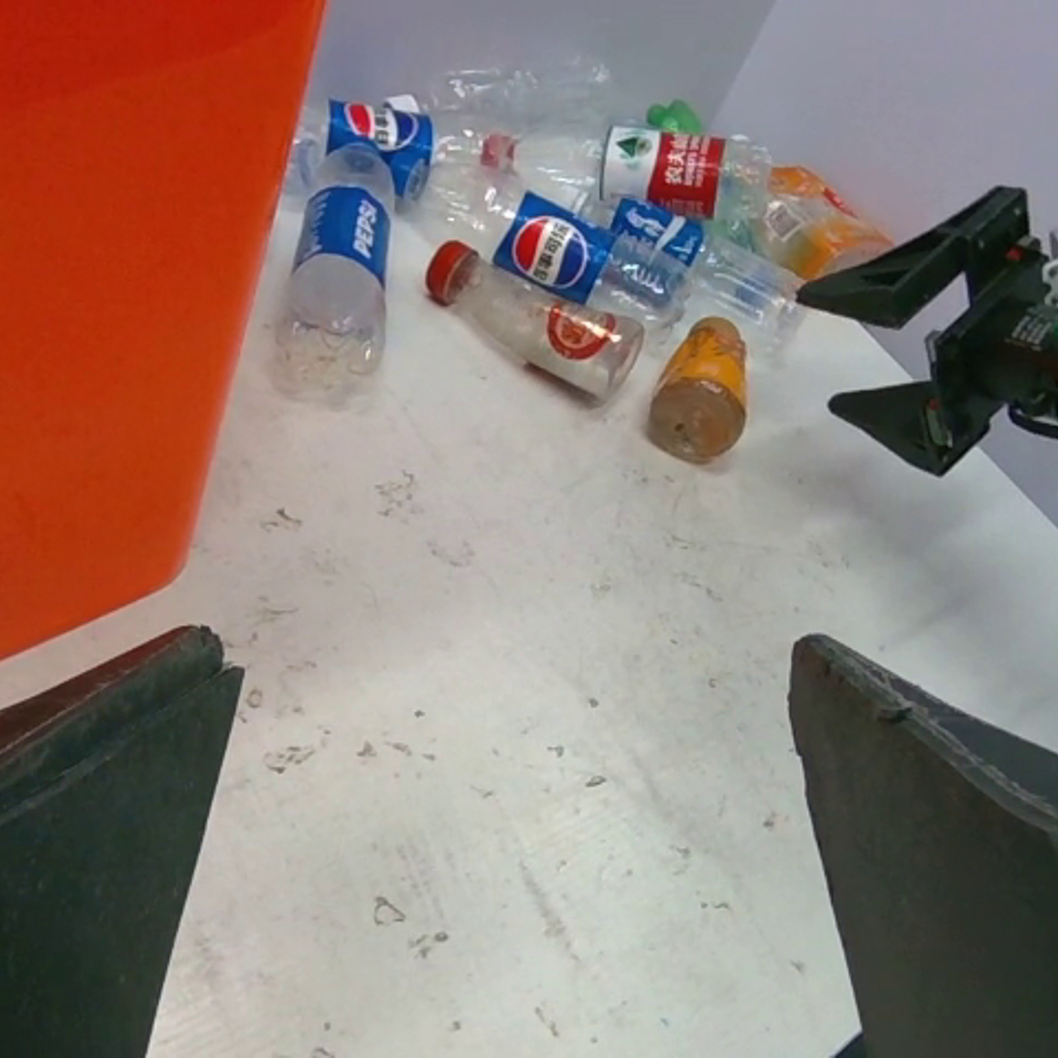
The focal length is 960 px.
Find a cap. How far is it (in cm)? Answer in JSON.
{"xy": [455, 254], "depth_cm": 64.0}
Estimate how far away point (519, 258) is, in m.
0.675
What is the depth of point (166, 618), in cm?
44.1
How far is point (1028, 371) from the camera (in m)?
0.495
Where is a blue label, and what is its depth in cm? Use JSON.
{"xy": [552, 252], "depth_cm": 66.8}
